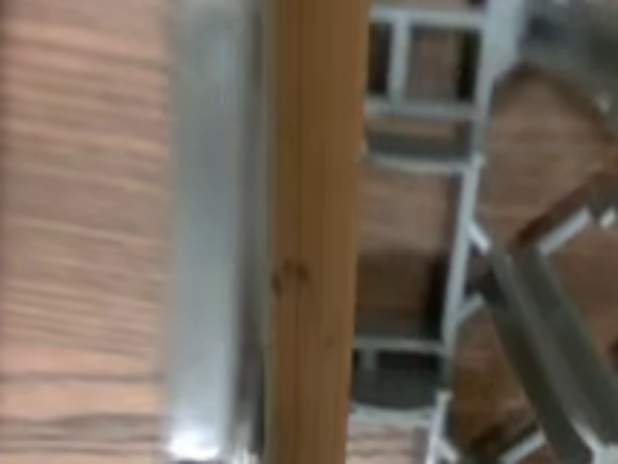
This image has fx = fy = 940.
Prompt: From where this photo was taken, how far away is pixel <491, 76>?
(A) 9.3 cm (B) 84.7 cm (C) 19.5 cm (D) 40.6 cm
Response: (C)

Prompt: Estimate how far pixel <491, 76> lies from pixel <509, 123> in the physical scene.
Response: 1.4 cm

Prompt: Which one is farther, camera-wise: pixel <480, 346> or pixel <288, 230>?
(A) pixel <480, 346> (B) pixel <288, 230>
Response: (A)

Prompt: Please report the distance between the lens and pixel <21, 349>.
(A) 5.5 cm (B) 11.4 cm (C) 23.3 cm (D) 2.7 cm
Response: (C)

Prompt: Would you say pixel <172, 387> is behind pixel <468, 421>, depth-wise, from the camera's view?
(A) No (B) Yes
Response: (A)

